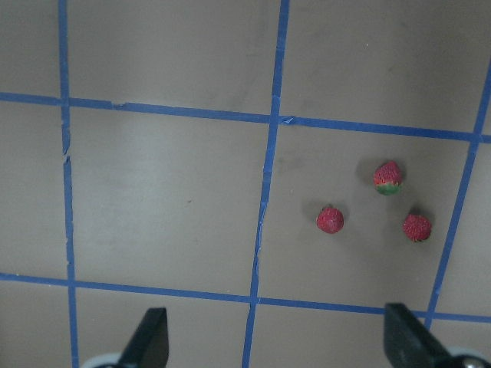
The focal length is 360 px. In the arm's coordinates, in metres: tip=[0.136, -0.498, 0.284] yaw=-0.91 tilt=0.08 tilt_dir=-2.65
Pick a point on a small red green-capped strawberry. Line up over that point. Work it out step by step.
Small red green-capped strawberry: at (387, 176)
Going straight down, the gripper lands at: (261, 190)
Gap right in the image ≈ 0.142 m
Gap up in the image ≈ 0.018 m
Image right, in the arm's axes = (cos(yaw), sin(yaw)) = (cos(-0.91), sin(-0.91)) = (0.614, -0.790)
Image up, in the arm's axes = (-sin(yaw), cos(yaw)) = (0.790, 0.614)
Move = gap right × image right + gap up × image up = 0.142 × (0.614, -0.790) + 0.018 × (0.790, 0.614) = (0.101, -0.101) m
New position = tip + move = (0.136, -0.498) + (0.101, -0.101) = (0.237, -0.599) m
Length of the move = √(0.101² + (-0.101)²) = 0.143 m
Lined up already (within 0.02 m)? 0.143 ≥ 0.02, so no
